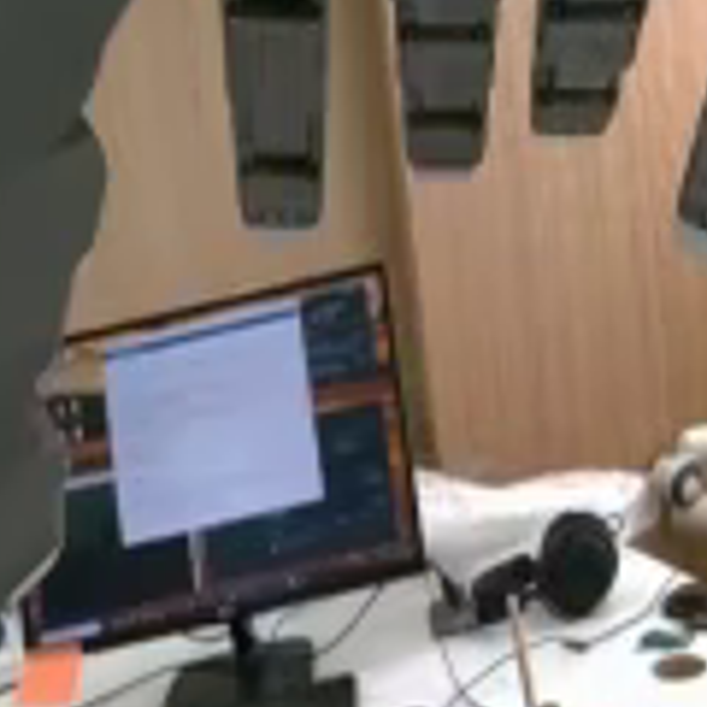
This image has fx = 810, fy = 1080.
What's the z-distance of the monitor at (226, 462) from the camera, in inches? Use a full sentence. The monitor at (226, 462) appears at a camera distance of 42.9 in.
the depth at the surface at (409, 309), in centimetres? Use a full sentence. The camera is separated from the surface at (409, 309) by 280.4 cm.
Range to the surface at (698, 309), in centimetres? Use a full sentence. Looking through the camera, the surface at (698, 309) is about 282.0 cm away.
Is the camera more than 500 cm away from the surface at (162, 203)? No
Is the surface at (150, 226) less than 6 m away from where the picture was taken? Yes
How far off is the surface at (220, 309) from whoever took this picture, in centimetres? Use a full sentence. From the lens, the surface at (220, 309) is about 111.2 cm away.
